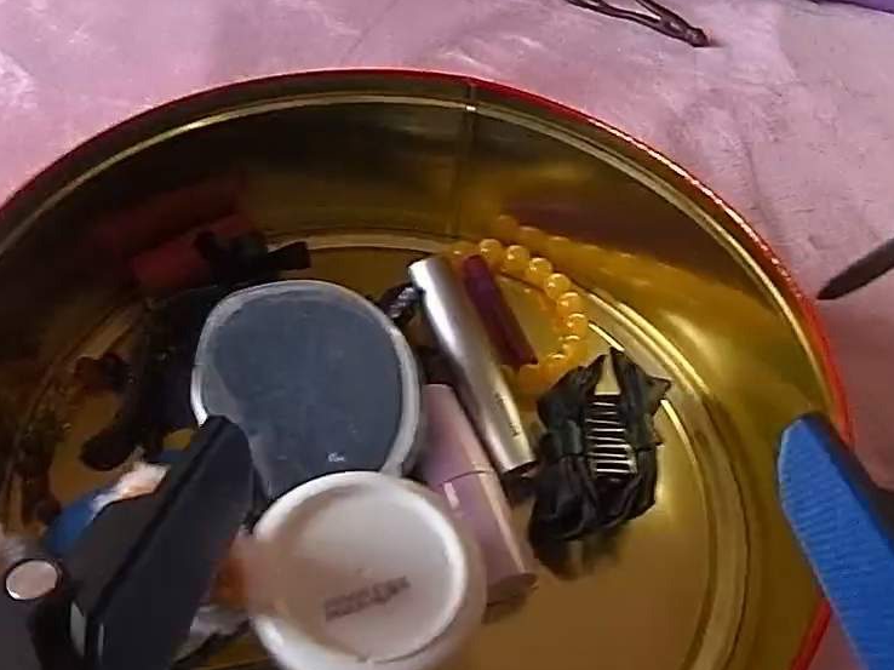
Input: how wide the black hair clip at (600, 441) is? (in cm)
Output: 3.9
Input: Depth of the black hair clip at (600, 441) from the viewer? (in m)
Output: 0.235
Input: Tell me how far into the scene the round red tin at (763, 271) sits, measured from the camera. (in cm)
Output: 23.1
